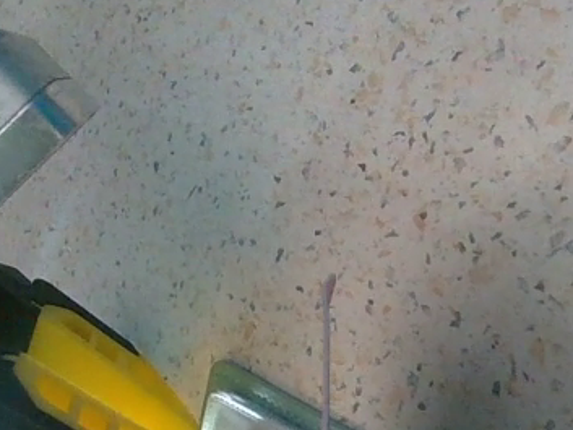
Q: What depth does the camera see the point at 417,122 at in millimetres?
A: 153 mm.
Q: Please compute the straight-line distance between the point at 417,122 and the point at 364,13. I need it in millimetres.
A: 36 mm.
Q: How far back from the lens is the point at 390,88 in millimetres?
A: 160 mm.
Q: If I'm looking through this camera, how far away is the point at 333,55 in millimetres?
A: 176 mm.
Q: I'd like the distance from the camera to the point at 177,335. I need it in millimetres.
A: 208 mm.
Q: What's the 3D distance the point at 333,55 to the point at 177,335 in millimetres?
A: 100 mm.
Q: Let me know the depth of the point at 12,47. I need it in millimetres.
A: 137 mm.
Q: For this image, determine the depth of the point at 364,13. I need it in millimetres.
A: 170 mm.
